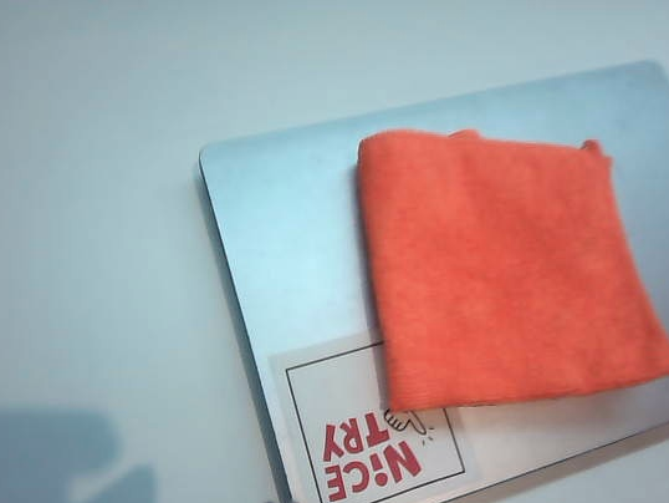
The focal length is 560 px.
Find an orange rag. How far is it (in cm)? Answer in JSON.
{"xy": [510, 295], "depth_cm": 30.7}
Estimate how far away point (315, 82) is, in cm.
37.8
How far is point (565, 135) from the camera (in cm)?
36.6
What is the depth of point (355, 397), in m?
0.29
